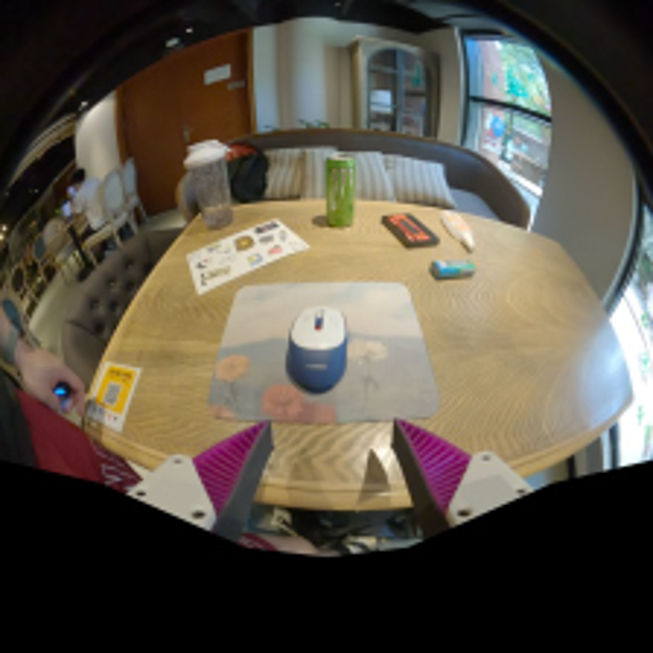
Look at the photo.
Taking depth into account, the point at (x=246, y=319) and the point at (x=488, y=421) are 33.9 cm apart.
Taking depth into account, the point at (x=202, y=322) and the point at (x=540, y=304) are 59.4 cm apart.
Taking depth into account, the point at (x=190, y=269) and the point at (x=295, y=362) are 32.0 cm apart.
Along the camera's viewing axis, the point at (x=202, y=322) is 34.3 cm out.
